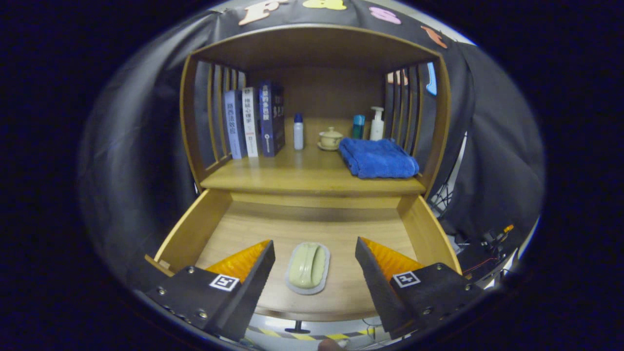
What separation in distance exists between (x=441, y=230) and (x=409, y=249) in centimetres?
10.0

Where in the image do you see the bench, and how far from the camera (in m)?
(292, 178), 0.344 m

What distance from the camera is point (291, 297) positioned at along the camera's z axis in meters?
0.20

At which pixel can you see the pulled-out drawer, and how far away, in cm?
(195,228), 25.7 cm

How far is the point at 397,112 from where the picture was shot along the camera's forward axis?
42.6 cm

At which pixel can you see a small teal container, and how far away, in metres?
(358, 127), 0.492 metres

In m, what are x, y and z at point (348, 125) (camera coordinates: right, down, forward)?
(0.124, -0.249, 0.571)

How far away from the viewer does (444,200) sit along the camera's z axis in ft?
3.54

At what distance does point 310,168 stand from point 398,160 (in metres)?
0.21

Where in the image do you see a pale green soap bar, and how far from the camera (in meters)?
(308, 264), 0.237 meters

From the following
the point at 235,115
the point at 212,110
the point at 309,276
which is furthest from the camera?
the point at 235,115

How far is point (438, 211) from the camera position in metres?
1.18

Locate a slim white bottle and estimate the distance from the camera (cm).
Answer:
(298, 131), 49.3 cm

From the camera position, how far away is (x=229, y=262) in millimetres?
90

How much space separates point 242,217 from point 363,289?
1.126 ft

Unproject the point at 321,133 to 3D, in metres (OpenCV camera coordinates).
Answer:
(0.020, -0.192, 0.533)

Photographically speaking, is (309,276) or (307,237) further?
(307,237)

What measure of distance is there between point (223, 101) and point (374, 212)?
56.1cm

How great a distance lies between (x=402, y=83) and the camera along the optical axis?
0.35m

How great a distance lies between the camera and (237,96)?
356 millimetres

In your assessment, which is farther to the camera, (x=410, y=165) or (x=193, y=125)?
(x=410, y=165)

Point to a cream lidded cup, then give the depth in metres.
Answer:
(331, 139), 0.497 metres

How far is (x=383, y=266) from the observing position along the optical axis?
9.0cm
